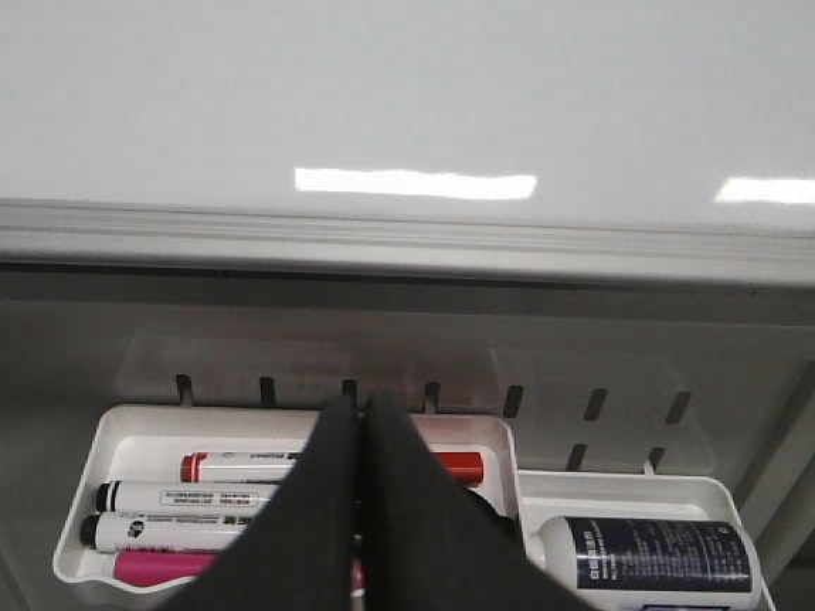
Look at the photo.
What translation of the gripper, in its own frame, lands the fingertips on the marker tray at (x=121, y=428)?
left 11.9 centimeters / down 12.9 centimeters / forward 19.4 centimeters
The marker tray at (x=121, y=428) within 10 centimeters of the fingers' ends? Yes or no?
no
